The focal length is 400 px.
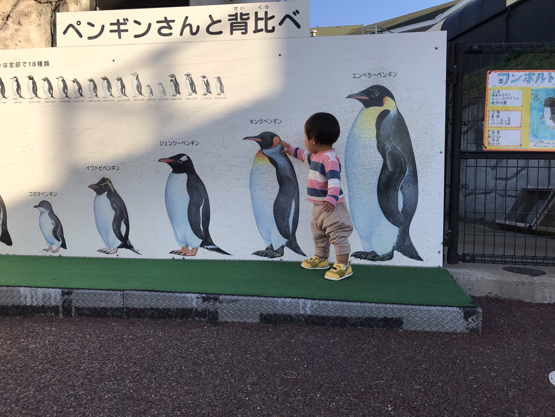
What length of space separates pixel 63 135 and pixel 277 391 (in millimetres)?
3550

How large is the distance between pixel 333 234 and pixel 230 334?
1.21 meters

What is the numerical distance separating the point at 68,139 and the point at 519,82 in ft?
14.6

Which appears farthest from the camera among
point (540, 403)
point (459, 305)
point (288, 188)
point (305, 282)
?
point (288, 188)

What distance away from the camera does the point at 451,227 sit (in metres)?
3.76

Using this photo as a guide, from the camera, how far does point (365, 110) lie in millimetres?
3767

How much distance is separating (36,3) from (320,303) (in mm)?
5352

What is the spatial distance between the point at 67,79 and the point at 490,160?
6225 millimetres

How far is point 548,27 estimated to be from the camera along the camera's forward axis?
6415 millimetres

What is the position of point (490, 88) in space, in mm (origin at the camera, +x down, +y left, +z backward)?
(-1086, -1937, -3596)

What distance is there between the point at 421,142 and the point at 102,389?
321 cm

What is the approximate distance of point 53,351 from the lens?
253 cm

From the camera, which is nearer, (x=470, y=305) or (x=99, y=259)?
(x=470, y=305)

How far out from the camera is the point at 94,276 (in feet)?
11.4

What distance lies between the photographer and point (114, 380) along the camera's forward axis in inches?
86.1

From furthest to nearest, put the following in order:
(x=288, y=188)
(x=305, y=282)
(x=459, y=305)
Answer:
(x=288, y=188)
(x=305, y=282)
(x=459, y=305)

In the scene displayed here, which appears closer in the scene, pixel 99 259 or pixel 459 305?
pixel 459 305

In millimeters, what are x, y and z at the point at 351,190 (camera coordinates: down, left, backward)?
(-176, -710, -3820)

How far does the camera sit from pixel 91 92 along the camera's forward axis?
162 inches

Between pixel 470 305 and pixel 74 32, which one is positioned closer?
pixel 470 305

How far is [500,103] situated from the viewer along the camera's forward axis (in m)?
3.59

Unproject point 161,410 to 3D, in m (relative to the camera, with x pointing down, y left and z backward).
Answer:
(0.98, 0.57, -1.93)

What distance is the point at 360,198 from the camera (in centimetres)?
381
